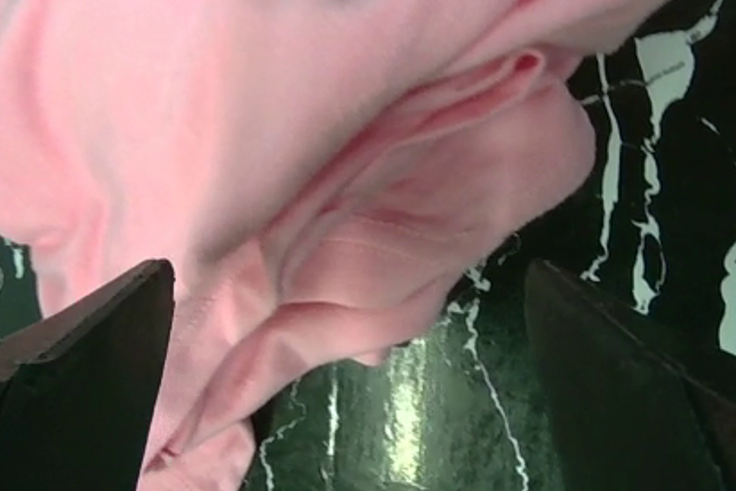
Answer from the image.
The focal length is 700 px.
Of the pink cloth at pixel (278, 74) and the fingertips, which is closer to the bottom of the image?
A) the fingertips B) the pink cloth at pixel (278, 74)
A
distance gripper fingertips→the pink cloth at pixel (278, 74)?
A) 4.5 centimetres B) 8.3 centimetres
A
